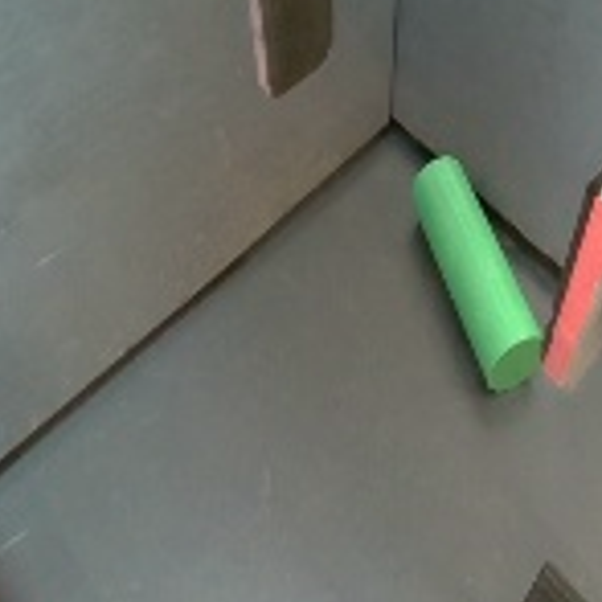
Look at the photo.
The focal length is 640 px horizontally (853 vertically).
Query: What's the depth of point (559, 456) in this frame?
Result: Point (559, 456) is at a depth of 29.9 cm.
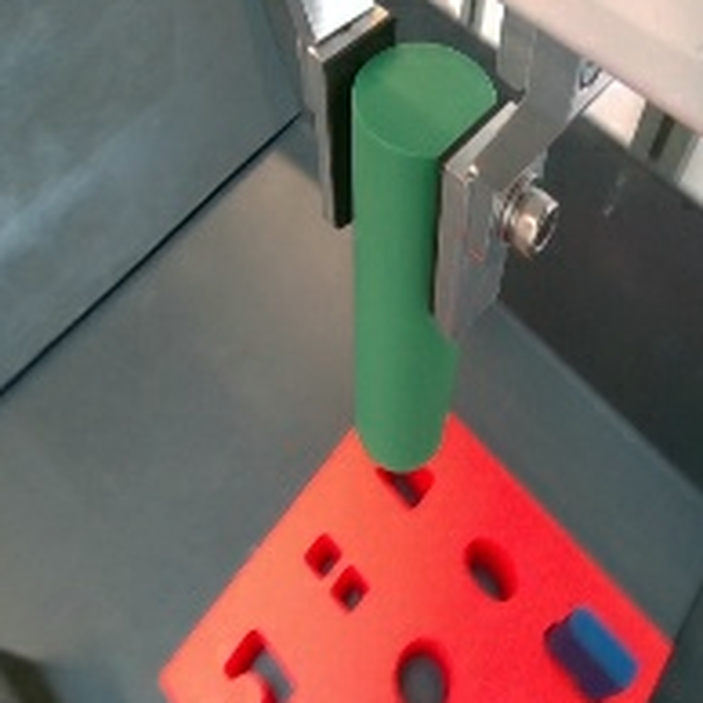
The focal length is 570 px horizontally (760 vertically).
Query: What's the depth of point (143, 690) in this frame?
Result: Point (143, 690) is at a depth of 40.3 cm.
